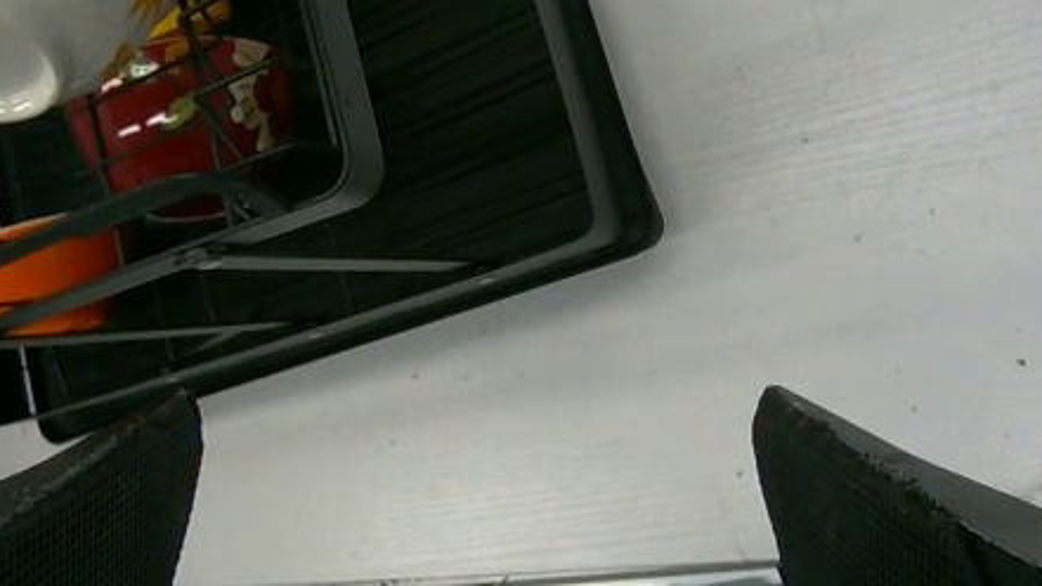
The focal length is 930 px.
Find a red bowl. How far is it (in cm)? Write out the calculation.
Pixel: (145, 128)
Edges: (72, 126), (291, 93)
Size in the image = sqrt((291 - 72)**2 + (126 - 93)**2) = 221 px
Actual size ~ 10.5 cm
Depth = focal length * actual size / size in the image = 930 * 10.5 / 221 = 44.2 cm
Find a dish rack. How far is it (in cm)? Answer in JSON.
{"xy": [454, 171], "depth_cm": 48.6}
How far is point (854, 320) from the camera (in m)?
0.429
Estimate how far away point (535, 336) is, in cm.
49.5
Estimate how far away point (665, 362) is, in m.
0.466
